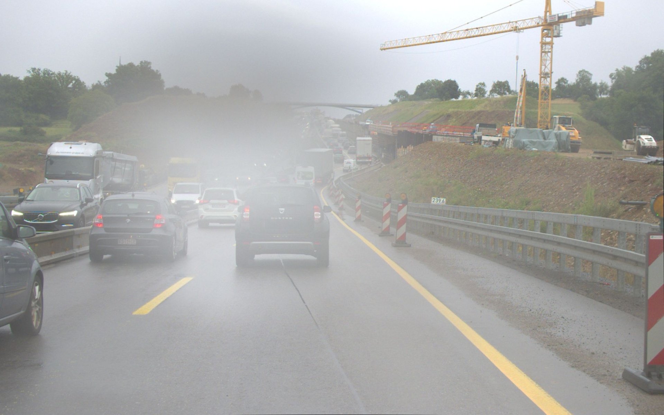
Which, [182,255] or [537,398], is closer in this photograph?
[537,398]

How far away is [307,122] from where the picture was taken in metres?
21.9

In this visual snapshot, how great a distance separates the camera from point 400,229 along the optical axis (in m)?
41.0

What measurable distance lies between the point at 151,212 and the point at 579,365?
49.5 ft

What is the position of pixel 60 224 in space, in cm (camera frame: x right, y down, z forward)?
(-598, 47, 2627)

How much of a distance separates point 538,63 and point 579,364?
7.67 ft

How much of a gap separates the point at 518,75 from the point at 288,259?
42.4 ft

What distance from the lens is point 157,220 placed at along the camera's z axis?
2308 cm

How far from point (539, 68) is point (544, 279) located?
5.36 ft

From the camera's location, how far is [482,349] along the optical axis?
1131 cm

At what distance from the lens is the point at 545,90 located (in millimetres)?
9255

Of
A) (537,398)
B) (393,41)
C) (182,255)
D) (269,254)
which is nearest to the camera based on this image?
(537,398)

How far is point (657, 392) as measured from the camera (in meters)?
9.03

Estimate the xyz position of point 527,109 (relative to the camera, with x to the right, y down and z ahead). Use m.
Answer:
(1.54, -0.73, 9.25)

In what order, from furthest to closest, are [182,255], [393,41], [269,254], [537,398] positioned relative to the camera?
[393,41] → [182,255] → [269,254] → [537,398]

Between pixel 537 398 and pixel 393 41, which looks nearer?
pixel 537 398

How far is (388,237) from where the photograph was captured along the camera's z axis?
1306 inches

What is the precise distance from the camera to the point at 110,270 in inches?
907

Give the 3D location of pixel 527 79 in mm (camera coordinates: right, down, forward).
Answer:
(1547, -962, 9275)

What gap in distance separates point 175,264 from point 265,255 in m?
2.37

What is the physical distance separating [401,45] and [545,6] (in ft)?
105

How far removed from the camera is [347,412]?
811cm

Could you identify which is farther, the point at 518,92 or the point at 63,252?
the point at 63,252
